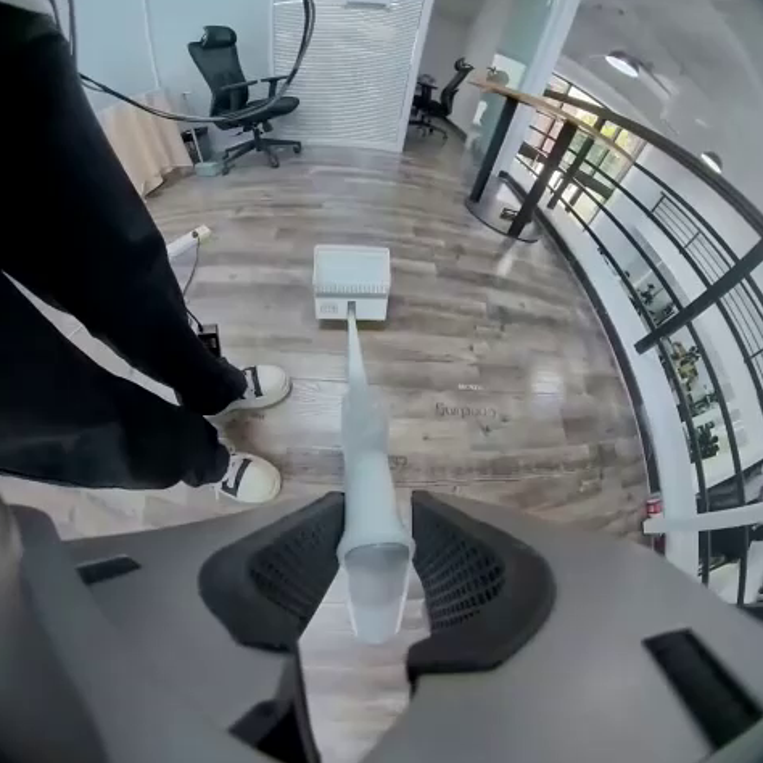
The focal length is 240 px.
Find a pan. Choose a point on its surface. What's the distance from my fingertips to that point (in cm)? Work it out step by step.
Where the fingertips would meet: pixel (366, 485), depth ~ 10.7 cm
Pan: pixel (353, 282), depth ~ 70.5 cm
Forward = object depth - fingertip depth = 70.5 - 10.7 = 59.8 cm
Right of the fingertips ~ -7.7 cm
Down from the fingertips ~ -32.4 cm
Distance = sqrt(forward**2 + right**2 + down**2) = sqrt(59.8**2 + (-7.7)**2 + (-32.4)**2) = 68.4 cm
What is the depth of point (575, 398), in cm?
80.7
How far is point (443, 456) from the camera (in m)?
0.652
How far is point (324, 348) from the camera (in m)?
0.744
